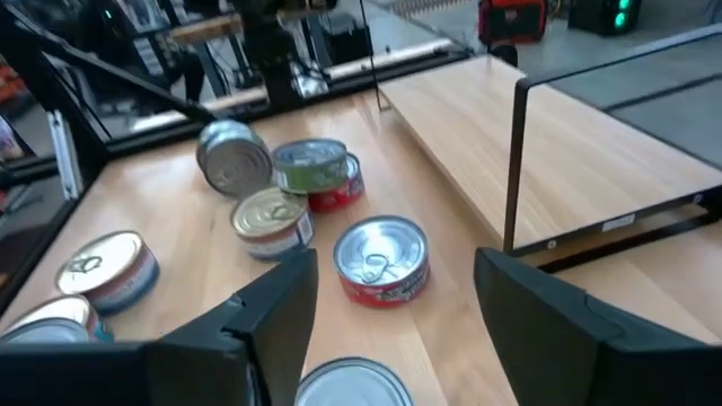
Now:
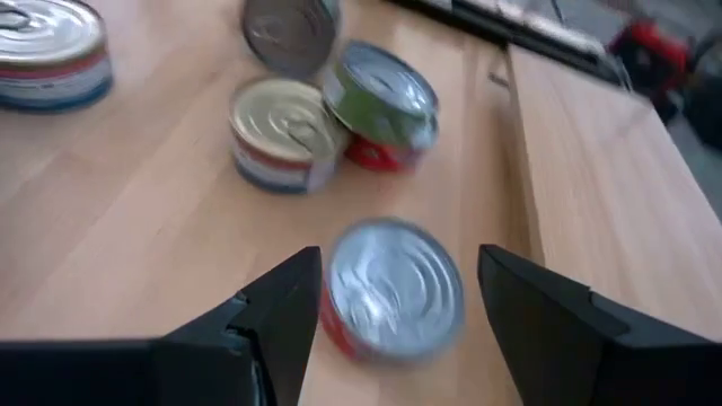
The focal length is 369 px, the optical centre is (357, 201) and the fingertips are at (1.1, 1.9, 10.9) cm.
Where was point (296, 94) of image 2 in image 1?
[263, 198]
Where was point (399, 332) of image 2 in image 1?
[396, 271]
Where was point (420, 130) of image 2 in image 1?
[346, 165]
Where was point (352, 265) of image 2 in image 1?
[350, 257]
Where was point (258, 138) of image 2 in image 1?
[257, 231]
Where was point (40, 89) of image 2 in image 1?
[127, 288]
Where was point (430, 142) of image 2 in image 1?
[356, 168]
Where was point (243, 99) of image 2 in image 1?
[236, 217]
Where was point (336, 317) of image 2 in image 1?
[356, 286]
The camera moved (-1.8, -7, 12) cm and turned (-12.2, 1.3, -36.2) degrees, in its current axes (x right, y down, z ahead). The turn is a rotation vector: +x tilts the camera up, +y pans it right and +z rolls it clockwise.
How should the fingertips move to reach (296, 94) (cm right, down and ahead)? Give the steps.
Same point in image 1: (263, 198)
Lens distortion: small
Without the rotation = (263, 198) rotated by (12.2, -1.3, 36.2) degrees = (296, 62)
Disparity in y = 62 - 94 = -32 px
Pixels from centre = 62 - 201 = -139 px
Depth = (focal length × move down - pixels from centre × move ahead) / disparity = (369 × (-7) - (-139) × 12) / (-32) = (-2583 - (-1668)) / (-32) = -915 / (-32) = 28.6 cm
Right of the camera = (x - centre x) × depth / focal length = (296 - 357) × 28.6 / 369 = -4.7 cm
Down from the camera = (y - centre y) × depth / focal length = (94 - 201) × 28.6 / 369 = -8.3 cm
Offset = (right, down, depth) - fingertips = (-4.7, -8.3, 28.6) - (1.1, 1.9, 10.9) = (-5.8, -10.2, 17.7) cm
Between the fingers? no
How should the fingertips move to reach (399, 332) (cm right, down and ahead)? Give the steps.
Same point in image 1: (396, 271)
Lens distortion: small
Without the rotation = (396, 271) rotated by (12.2, -1.3, 36.2) degrees = (363, 203)
Disparity in y = 203 - 332 = -129 px
Pixels from centre = 203 - 201 = 2 px
Depth = (focal length × move down - pixels from centre × move ahead) / disparity = (369 × (-7) - 2 × 12) / (-129) = (-2583 - 24) / (-129) = -2607 / (-129) = 20.2 cm
Right of the camera = (x - centre x) × depth / focal length = (399 - 357) × 20.2 / 369 = 2.3 cm
Down from the camera = (y - centre y) × depth / focal length = (332 - 201) × 20.2 / 369 = 7.2 cm
Offset = (right, down, depth) - fingertips = (2.3, 7.2, 20.2) - (1.1, 1.9, 10.9) = (1.2, 5.3, 9.3) cm
Between the fingers? no
